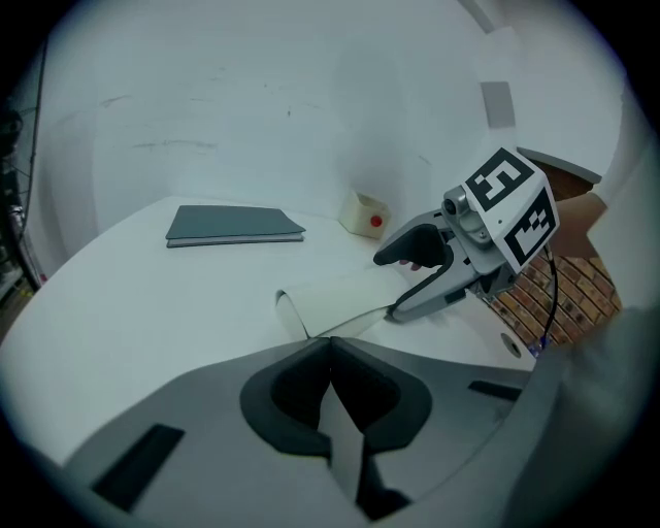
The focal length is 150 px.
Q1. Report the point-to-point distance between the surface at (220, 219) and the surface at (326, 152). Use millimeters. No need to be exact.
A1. Roughly 320 millimetres

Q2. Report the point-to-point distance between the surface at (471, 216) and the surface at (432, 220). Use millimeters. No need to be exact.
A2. Roughly 59 millimetres

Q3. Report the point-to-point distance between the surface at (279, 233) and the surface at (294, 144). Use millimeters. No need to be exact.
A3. Roughly 270 millimetres

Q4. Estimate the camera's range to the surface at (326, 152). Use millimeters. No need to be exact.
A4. Roughly 371 millimetres

